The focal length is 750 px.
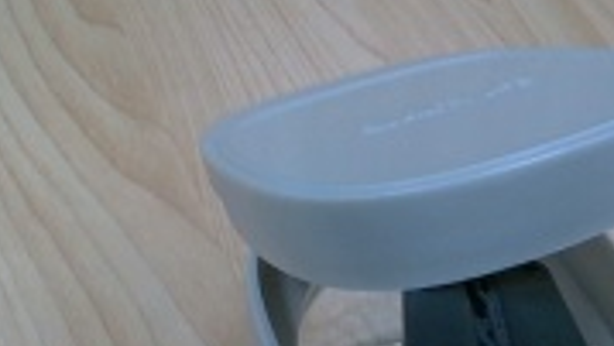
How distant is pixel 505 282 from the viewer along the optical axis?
92mm

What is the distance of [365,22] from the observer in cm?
33.1

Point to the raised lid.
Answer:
[471, 162]

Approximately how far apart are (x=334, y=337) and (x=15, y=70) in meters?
0.16

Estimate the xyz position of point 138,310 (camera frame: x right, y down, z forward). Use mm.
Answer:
(-54, 45, 247)

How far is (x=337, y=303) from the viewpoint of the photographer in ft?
0.82

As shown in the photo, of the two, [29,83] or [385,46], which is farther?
[385,46]

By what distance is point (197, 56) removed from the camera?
0.31 meters

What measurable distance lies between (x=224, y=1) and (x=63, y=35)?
6.6 cm

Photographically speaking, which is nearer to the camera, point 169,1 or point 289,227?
point 289,227

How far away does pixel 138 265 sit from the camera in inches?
10.10

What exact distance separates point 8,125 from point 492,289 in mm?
236

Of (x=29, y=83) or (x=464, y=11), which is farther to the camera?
(x=464, y=11)

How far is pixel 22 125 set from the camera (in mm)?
288

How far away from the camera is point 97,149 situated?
0.931ft

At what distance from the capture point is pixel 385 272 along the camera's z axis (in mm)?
94

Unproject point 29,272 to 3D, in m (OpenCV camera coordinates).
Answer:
(-0.089, 0.033, 0.253)
